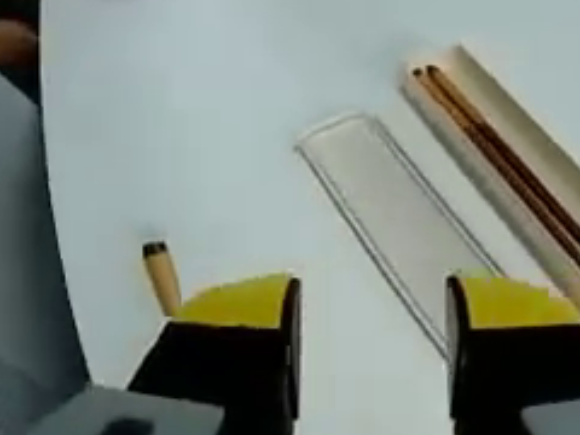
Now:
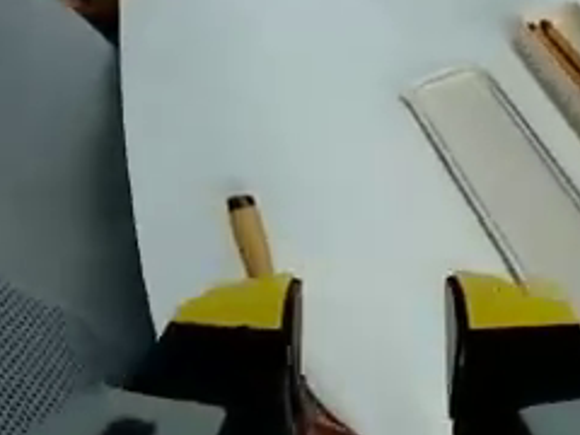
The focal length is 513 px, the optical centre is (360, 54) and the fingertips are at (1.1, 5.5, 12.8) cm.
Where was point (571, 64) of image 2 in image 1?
[455, 105]
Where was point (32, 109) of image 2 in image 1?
out of view
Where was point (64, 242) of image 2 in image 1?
out of view
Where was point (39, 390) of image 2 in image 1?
out of view
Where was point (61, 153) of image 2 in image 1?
out of view
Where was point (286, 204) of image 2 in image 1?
[194, 248]
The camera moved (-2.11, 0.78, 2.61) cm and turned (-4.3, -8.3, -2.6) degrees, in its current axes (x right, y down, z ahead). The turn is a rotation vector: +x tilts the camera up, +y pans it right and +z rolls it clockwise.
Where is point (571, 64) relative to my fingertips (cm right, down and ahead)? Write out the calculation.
In image 1: (455, 105)
Lens distortion: too large to triangulate
Depth by eye ≈ 31.2 cm
Right of the camera ≈ 13.7 cm
Down from the camera ≈ 0.6 cm
Offset = (right, down, depth) - fingertips = (13.7, 0.6, 31.2) - (1.1, 5.5, 12.8) = (12.6, -4.9, 18.4) cm
Between the fingers? no
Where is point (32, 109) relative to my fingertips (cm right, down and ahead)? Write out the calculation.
In image 1: out of view, so can't triangulate
Depth by eye ≈ 24.6 cm
Right of the camera ≈ -18.5 cm
Down from the camera ≈ 3.2 cm
Offset = (right, down, depth) - fingertips = (-18.5, 3.2, 24.6) - (1.1, 5.5, 12.8) = (-19.6, -2.3, 11.8) cm
Between the fingers? no
